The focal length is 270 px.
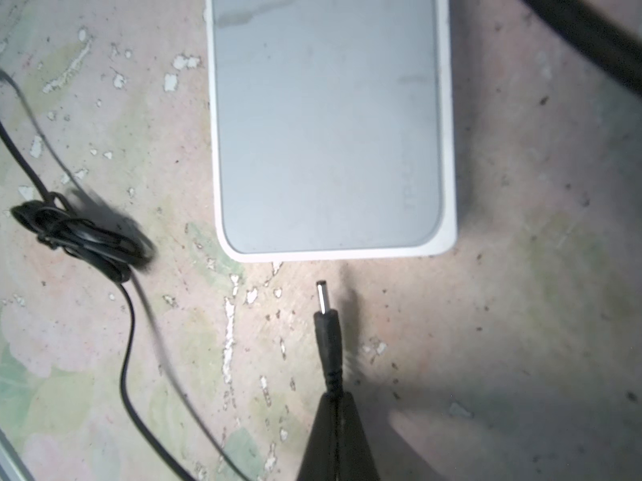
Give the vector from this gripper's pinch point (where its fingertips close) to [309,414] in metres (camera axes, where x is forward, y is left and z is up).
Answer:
(0.007, 0.007, -0.007)

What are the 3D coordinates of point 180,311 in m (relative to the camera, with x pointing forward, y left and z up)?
(0.120, 0.061, -0.029)

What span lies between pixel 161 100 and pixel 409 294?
128 mm

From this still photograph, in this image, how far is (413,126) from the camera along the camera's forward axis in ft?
0.224

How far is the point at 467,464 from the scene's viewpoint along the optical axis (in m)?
0.082

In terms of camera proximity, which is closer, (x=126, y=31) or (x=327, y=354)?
(x=327, y=354)

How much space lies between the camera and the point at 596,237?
72mm

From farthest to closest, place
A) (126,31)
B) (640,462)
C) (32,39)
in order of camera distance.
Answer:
1. (32,39)
2. (126,31)
3. (640,462)

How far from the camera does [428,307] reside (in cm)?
8.6

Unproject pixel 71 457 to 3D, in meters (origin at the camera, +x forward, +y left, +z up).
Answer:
(0.144, 0.131, -0.106)

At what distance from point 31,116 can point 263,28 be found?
6.03 inches

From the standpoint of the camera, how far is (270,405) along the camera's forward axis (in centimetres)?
10.5

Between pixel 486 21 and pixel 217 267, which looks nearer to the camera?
pixel 486 21

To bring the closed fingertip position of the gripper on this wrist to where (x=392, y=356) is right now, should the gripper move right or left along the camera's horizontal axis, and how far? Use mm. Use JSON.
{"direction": "right", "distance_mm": 21}

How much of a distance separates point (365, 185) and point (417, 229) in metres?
0.017

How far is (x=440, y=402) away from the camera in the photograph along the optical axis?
8.5 cm

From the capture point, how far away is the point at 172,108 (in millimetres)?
122

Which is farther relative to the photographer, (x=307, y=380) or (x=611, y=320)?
(x=307, y=380)

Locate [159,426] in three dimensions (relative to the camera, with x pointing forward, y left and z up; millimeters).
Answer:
(124, 73, -80)

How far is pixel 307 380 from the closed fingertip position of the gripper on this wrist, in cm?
1.3

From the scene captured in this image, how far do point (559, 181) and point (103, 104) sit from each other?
187 millimetres

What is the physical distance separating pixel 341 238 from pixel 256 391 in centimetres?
7.3

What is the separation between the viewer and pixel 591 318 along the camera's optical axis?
0.237 ft

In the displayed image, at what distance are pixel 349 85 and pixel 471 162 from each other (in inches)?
1.70

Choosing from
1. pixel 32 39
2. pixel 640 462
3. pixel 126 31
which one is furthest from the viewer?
pixel 32 39

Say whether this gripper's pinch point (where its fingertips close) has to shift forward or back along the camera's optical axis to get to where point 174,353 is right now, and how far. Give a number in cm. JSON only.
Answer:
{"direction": "forward", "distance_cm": 2.9}

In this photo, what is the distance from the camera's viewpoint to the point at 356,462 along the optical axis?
0.206 ft
